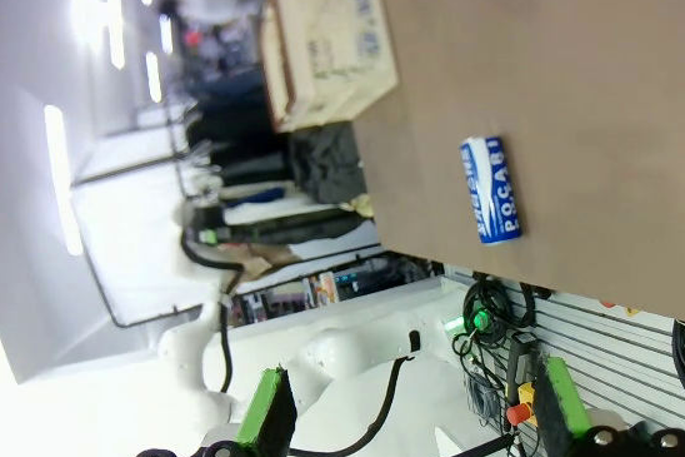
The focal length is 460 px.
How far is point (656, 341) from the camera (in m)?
0.55
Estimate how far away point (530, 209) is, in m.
0.54
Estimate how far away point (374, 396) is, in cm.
178.5
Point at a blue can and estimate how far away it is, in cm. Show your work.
Pixel: (491, 189)
Opposite edges: (479, 138), (501, 241)
Span in the image = √((501 - 479)² + (241 - 138)²) = 105 px
Physical span ≈ 12.8 cm
Depth = focal length · physical span / span in the image = 460 · 12.8 / 105 = 56.1 cm
